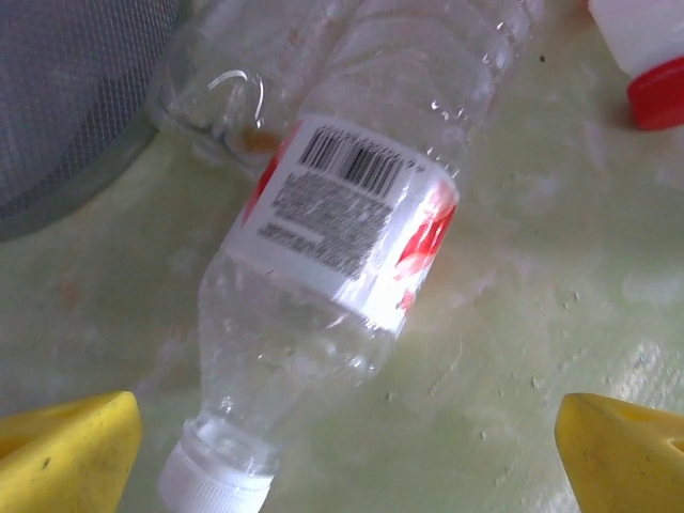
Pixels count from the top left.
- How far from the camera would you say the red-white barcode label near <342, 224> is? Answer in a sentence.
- The camera's distance to the red-white barcode label near <342, 224> comes out to 0.115m.
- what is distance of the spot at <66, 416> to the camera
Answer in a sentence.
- From the viewpoint of this photo, the spot at <66, 416> is 0.077m away.
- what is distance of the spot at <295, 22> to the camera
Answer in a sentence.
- The camera sees the spot at <295, 22> at a depth of 0.159m.
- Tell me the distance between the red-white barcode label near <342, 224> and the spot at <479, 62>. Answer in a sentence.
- The straight-line distance between the red-white barcode label near <342, 224> and the spot at <479, 62> is 0.068m.
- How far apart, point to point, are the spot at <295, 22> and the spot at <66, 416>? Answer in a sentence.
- The spot at <295, 22> and the spot at <66, 416> sit about 0.148m from each other.
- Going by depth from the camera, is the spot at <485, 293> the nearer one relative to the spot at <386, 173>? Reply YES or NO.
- NO
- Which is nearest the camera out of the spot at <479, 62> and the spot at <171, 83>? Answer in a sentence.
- Measured from the camera, the closer of the spot at <479, 62> and the spot at <171, 83> is the spot at <479, 62>.
